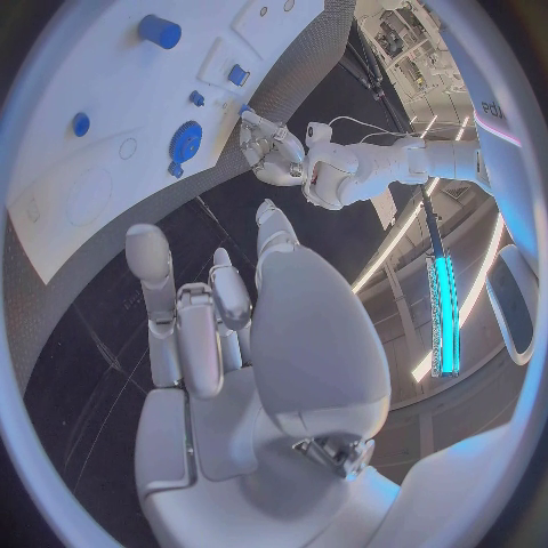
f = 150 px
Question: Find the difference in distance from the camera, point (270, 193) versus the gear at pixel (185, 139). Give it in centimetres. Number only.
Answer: 79

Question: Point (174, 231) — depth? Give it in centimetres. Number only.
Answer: 80

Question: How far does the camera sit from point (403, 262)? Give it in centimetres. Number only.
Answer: 245

